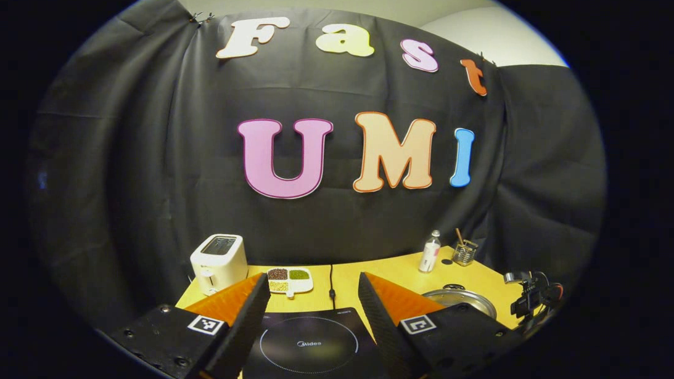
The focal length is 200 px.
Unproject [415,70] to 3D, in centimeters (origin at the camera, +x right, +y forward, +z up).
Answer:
(33.9, 61.7, 54.0)

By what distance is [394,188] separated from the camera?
27.54 inches

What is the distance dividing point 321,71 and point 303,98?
137 millimetres

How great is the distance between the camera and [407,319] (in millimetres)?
71

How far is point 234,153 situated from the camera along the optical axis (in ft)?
1.842

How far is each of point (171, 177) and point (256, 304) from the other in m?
0.681

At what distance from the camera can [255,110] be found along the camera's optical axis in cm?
54.2

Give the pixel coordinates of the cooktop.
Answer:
(309, 345)

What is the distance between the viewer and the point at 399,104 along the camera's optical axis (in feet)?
2.062

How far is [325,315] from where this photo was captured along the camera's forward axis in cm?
37.8

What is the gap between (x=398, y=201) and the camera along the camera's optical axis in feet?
2.356

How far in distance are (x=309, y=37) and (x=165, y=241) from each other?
1.013 meters

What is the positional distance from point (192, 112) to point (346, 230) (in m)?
0.732

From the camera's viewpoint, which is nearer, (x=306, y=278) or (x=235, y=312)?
(x=235, y=312)

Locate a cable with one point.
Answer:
[330,279]

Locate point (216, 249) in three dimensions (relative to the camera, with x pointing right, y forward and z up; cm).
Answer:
(-34.5, 47.0, -20.1)

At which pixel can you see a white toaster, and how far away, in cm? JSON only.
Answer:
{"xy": [219, 262], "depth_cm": 40.3}

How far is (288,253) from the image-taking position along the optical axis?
2.189 feet

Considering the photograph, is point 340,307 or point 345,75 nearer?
point 340,307

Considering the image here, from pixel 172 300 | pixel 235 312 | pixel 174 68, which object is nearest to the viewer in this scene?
pixel 235 312
